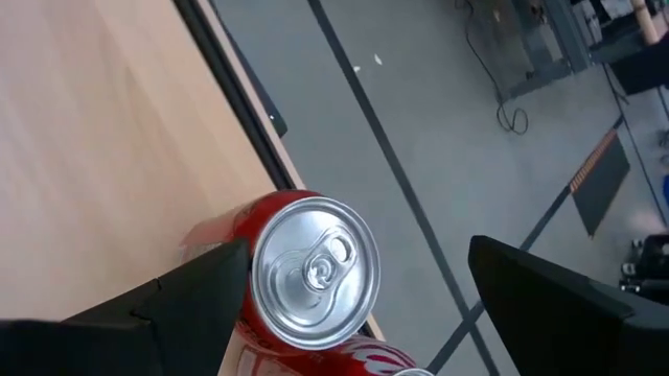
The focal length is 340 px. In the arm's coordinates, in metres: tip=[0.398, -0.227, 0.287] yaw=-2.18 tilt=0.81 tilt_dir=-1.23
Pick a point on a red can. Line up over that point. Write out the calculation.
Red can: pixel (309, 274)
Where the gripper would land: (327, 252)
Offset right in the picture: about -0.006 m
Offset up in the picture: about -0.008 m
Picture right, in the arm's axes = (cos(yaw), sin(yaw)) = (cos(-2.18), sin(-2.18)) = (-0.572, -0.820)
Picture up, in the arm's axes = (-sin(yaw), cos(yaw)) = (0.820, -0.572)
Move = offset right * picture right + offset up * picture up = -0.006 * (-0.572, -0.820) + (-0.008) * (0.820, -0.572) = (-0.003, 0.009) m
New position = tip + move = (0.398, -0.227) + (-0.003, 0.009) = (0.395, -0.218) m
Distance to move = sqrt((-0.003)^2 + 0.009^2) = 0.009 m
Lined up to begin with (within 0.02 m)? 0.009 < 0.02, so yes
